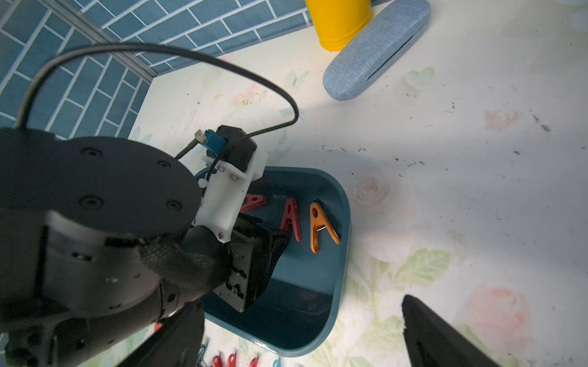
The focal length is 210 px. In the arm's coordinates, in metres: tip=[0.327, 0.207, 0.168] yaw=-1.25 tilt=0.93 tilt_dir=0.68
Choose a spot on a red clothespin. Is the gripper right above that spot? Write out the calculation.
Red clothespin: at (291, 209)
Spot straight below the gripper: (359, 293)
Offset right in the image: about -0.078 m
Offset up in the image: about 0.094 m
Image right, in the arm's axes = (cos(yaw), sin(yaw)) = (cos(-1.25), sin(-1.25)) = (0.315, -0.949)
Image up, in the arm's axes = (-sin(yaw), cos(yaw)) = (0.949, 0.315)
Move = offset right * image right + offset up * image up = -0.078 * (0.315, -0.949) + 0.094 * (0.949, 0.315) = (0.065, 0.104) m
Goal = tip + move = (0.327, 0.207) + (0.065, 0.104) = (0.392, 0.311) m
Distance to move = sqrt(0.065^2 + 0.104^2) = 0.123 m
Lined up (within 0.02 m)? 0.123 >= 0.02, so no
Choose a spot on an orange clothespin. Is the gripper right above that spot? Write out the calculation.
Orange clothespin: at (319, 219)
Spot straight below the gripper: (359, 293)
Offset right in the image: about -0.037 m
Offset up in the image: about 0.076 m
Image right, in the arm's axes = (cos(yaw), sin(yaw)) = (cos(-1.25), sin(-1.25)) = (0.315, -0.949)
Image up, in the arm's axes = (-sin(yaw), cos(yaw)) = (0.949, 0.315)
Move = offset right * image right + offset up * image up = -0.037 * (0.315, -0.949) + 0.076 * (0.949, 0.315) = (0.060, 0.059) m
Goal = tip + move = (0.327, 0.207) + (0.060, 0.059) = (0.387, 0.266) m
Distance to move = sqrt(0.060^2 + 0.059^2) = 0.084 m
Lined up (within 0.02 m)? 0.084 >= 0.02, so no
